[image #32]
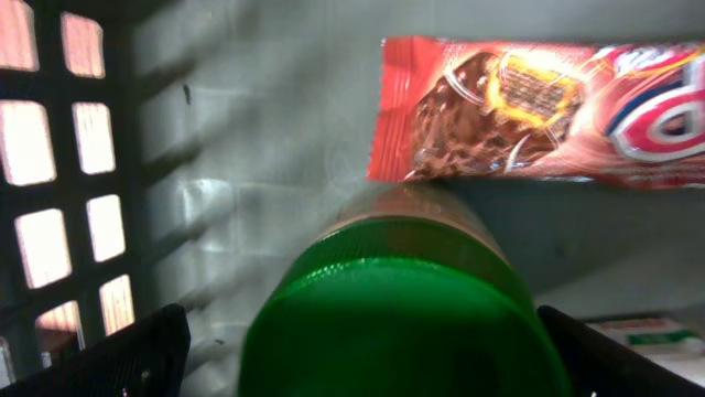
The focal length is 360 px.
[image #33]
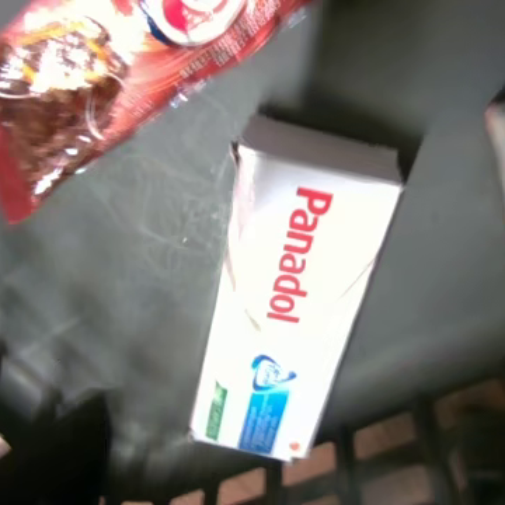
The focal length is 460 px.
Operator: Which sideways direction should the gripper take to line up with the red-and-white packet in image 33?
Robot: left
